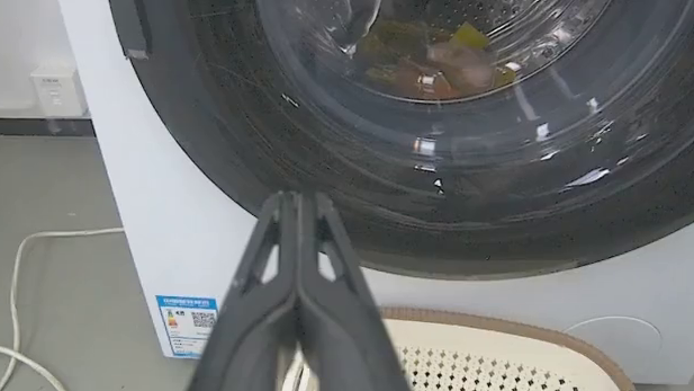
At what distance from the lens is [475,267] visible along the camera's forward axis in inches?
19.03

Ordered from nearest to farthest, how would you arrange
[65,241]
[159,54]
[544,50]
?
[159,54] → [544,50] → [65,241]

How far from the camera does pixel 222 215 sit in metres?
0.52

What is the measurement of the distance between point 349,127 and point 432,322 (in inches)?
9.04

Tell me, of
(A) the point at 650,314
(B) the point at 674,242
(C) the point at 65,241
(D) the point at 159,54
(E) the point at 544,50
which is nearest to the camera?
(D) the point at 159,54

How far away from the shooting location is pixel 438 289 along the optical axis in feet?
1.86

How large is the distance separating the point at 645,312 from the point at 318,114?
0.39 metres

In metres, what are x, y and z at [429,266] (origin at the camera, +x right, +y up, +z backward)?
(0.069, -0.062, -0.487)

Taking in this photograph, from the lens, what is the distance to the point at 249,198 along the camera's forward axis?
0.46m

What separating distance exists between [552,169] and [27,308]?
73.2cm

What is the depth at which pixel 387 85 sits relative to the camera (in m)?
0.47

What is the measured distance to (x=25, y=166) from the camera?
1057 millimetres

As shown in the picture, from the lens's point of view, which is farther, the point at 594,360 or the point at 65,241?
the point at 65,241

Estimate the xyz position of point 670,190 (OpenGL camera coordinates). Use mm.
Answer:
(238, 3, -421)

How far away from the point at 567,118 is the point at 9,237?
87.9 cm

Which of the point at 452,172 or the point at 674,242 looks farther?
the point at 674,242

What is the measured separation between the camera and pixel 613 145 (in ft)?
1.38

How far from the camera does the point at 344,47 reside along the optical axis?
0.45 metres

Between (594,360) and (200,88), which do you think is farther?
(594,360)

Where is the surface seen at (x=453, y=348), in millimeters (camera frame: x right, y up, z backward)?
(109, -160, -587)

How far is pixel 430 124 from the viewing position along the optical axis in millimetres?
483

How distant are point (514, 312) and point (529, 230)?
156mm

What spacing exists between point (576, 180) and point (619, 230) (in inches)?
2.16
